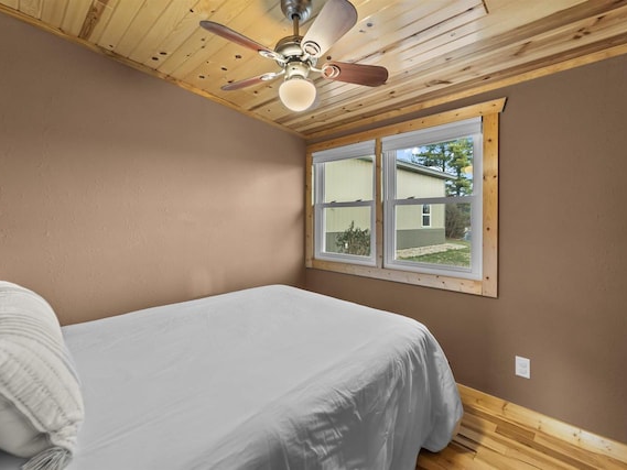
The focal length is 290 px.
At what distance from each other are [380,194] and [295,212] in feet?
3.39

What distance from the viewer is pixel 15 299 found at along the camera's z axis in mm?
1059

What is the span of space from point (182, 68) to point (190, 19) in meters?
0.61

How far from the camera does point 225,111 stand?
2687 millimetres

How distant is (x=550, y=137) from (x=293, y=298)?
2.09 meters

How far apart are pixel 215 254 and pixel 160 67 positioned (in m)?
1.51

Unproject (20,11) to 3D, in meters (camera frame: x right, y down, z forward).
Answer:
(-1.64, -1.25, 1.69)

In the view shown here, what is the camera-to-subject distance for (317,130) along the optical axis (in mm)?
3264

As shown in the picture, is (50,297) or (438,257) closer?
(50,297)

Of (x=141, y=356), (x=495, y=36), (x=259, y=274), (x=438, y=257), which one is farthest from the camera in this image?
(x=259, y=274)

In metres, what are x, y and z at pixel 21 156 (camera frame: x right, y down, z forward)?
(-1.70, -0.46, 1.76)

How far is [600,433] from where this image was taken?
5.56ft

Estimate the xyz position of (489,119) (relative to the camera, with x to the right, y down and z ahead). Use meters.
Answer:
(1.31, -0.86, 2.10)

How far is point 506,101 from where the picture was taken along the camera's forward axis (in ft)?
6.66

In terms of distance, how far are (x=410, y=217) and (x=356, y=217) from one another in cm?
63

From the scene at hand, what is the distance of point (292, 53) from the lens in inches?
57.9

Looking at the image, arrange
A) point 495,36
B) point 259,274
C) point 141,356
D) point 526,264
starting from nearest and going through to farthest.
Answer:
point 141,356 → point 495,36 → point 526,264 → point 259,274

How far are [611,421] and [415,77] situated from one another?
252cm

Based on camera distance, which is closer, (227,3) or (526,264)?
(227,3)

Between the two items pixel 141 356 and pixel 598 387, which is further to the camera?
pixel 598 387

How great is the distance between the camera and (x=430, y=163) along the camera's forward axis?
8.41 feet

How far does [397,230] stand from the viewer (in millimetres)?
2802

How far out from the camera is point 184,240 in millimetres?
2457
